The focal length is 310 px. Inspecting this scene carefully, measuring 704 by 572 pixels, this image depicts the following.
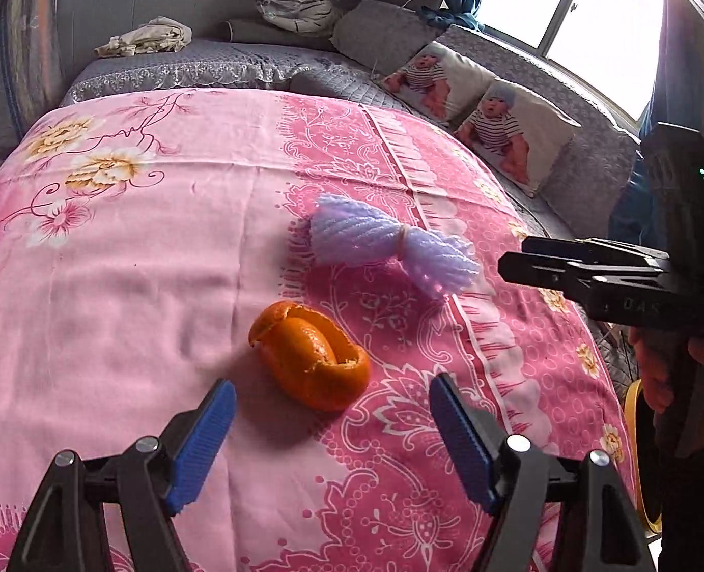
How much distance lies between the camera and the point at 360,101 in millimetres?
918

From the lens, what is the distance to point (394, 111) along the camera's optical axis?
0.48m

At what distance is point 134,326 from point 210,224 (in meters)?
0.10

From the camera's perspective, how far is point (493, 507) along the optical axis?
57 mm

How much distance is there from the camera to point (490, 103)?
0.97 meters

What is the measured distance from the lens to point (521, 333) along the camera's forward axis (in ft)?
0.80

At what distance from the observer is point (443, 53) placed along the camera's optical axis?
1.07 metres

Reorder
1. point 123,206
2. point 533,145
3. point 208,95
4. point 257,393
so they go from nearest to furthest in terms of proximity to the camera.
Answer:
point 257,393
point 123,206
point 208,95
point 533,145

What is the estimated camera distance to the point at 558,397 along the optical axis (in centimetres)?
20.6

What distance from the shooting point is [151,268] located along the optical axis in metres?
0.18

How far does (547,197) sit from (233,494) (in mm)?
1279

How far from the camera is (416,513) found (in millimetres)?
135

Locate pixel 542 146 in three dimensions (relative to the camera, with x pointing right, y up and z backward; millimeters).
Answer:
(678, 494, -875)

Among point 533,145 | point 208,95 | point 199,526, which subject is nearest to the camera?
point 199,526

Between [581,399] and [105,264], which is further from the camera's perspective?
[581,399]

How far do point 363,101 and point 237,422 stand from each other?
1056 mm

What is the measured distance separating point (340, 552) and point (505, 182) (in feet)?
3.48

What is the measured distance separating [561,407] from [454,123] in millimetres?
1202

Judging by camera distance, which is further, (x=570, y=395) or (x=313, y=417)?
(x=570, y=395)

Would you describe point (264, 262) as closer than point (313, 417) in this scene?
No

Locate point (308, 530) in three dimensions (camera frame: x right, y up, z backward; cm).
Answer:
(-1.9, -11.5, -11.4)

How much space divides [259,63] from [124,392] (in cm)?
139.0

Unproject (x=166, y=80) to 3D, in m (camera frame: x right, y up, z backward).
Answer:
(-0.681, 0.795, -0.836)
